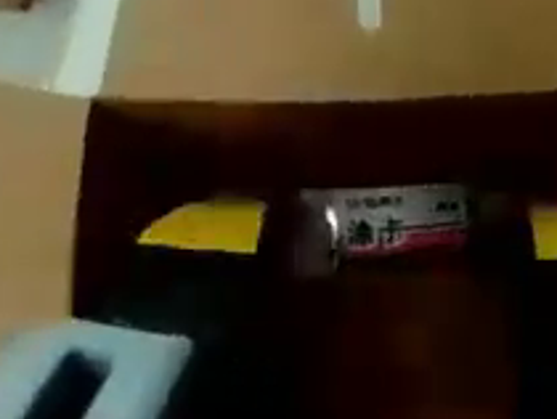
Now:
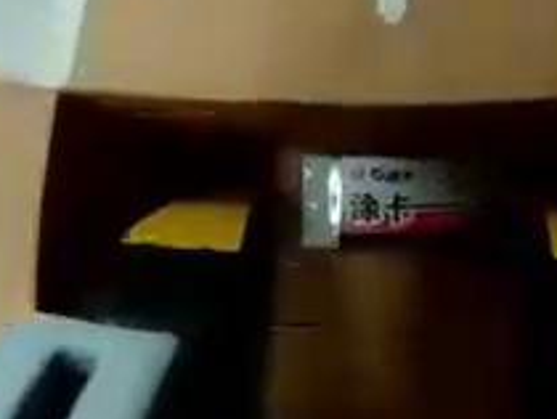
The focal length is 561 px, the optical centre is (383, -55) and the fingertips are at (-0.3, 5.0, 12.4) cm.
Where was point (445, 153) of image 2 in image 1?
[426, 171]
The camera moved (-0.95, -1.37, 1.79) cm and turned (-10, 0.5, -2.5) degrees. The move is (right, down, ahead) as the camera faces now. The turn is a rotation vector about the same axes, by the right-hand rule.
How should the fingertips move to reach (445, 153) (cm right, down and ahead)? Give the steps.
Same point in image 1: (426, 171)
Lens distortion: large, but it has little effect on this depth
Without the rotation = (426, 171) rotated by (10, -0.5, 2.5) degrees = (412, 65)
Parallax in y = 65 - 153 = -88 px
Pixels from centre = 65 - (-55) = 120 px
Depth = (focal length * move down - pixels from centre * move ahead) / parallax = (561 * (-1.37) - 120 * 1.79) / (-88) = (-768.57 - 214.8) / (-88) = -983.37 / (-88) = 11.2 cm
Right of the camera ~ 1.3 cm
Down from the camera ~ 4.4 cm
From the fingertips = (right, down, depth) - fingertips = (1.3, 4.4, 11.2) - (-0.3, 5.0, 12.4) = (1.6, -0.6, -1.2) cm
Between the fingers? yes
